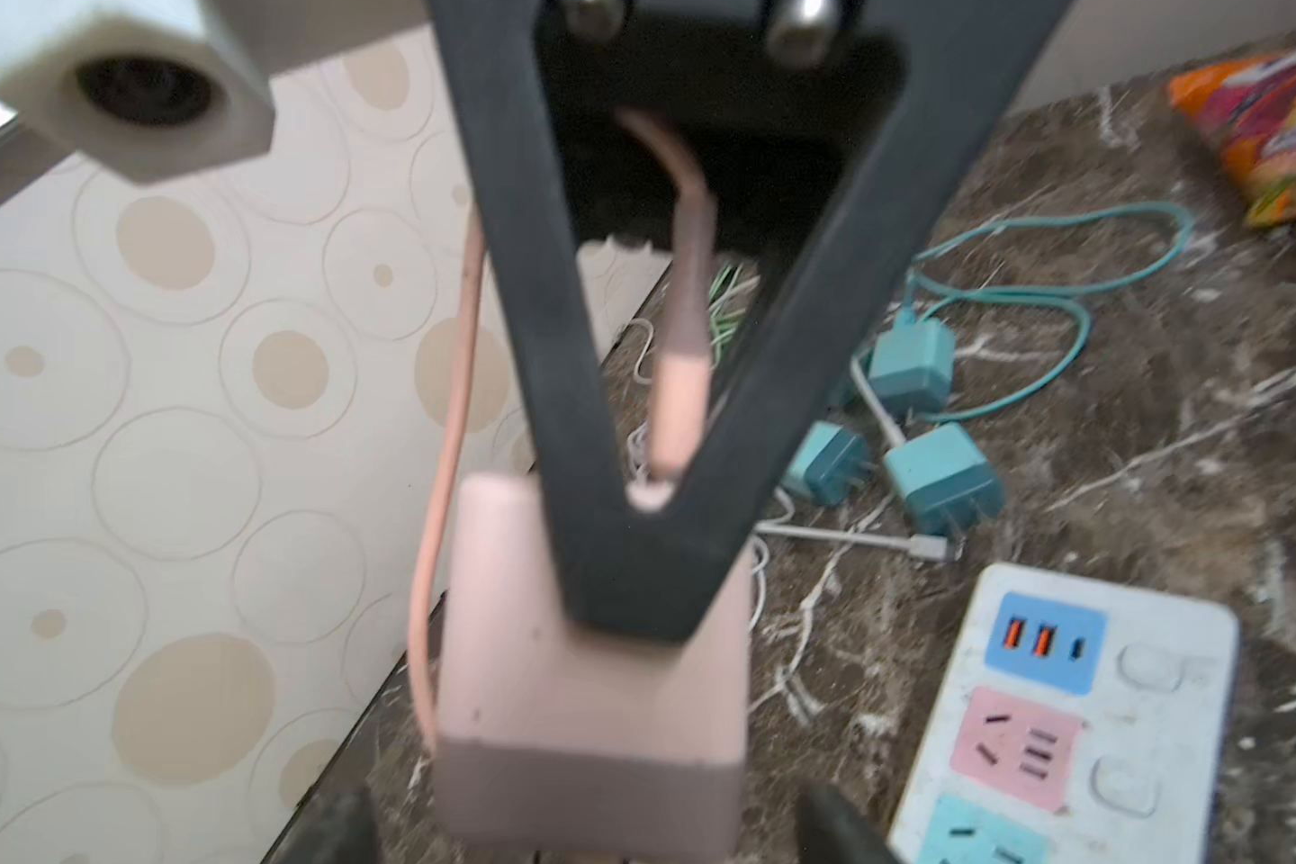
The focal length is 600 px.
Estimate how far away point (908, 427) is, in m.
0.374
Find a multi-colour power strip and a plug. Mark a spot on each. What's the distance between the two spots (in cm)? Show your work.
Multi-colour power strip: at (1058, 789), depth: about 20.5 cm
Plug: at (831, 459), depth: about 35.7 cm
Offset in the image plane: about 10.9 cm
Depth offset = 35.7 - 20.5 = 15.2 cm
Straight-line distance = sqrt(offset in the image plane^2 + depth offset^2) = sqrt(10.9^2 + 15.2^2) = 18.7 cm
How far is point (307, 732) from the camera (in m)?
0.506
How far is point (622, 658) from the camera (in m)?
0.075
